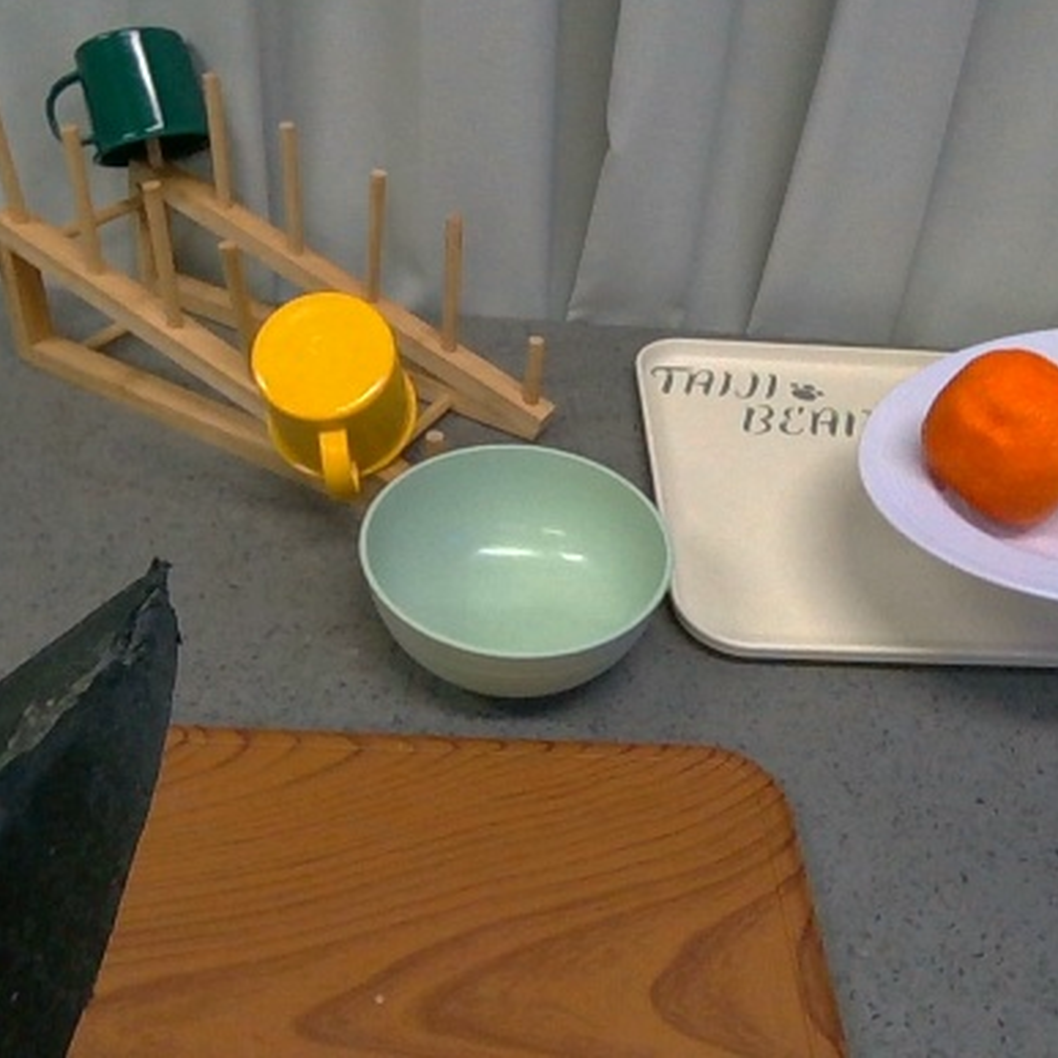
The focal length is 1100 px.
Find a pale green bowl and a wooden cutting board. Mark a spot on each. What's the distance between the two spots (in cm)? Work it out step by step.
Pale green bowl: pixel (518, 564), depth ~ 53.0 cm
Wooden cutting board: pixel (343, 892), depth ~ 38.4 cm
Gap across the image ~ 11.5 cm
Depth gap = 53.0 - 38.4 = 14.6 cm
Distance = sqrt(gap across the image**2 + depth gap**2) = sqrt(11.5**2 + 14.6**2) = 18.6 cm
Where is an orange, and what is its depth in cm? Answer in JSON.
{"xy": [1018, 430], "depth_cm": 49.0}
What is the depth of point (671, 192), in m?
0.697
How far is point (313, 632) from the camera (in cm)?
50.1
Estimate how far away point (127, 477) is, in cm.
59.2
